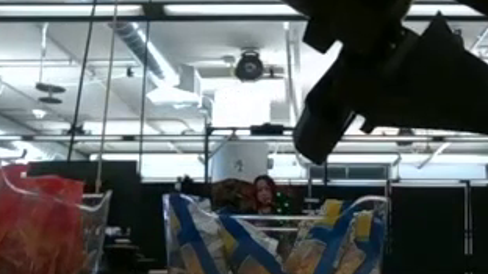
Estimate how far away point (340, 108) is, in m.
0.249
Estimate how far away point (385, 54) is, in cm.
20.4
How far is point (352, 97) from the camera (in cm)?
21.5
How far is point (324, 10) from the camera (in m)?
0.179
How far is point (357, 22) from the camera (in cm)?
20.0
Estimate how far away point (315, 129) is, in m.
0.227
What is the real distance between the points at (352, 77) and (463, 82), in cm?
4.4
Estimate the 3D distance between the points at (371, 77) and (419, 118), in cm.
2.5
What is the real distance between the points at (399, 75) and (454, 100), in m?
0.023
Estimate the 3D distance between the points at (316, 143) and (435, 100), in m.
0.061
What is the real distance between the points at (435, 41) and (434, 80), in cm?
2.2
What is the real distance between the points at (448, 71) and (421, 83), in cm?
1.4
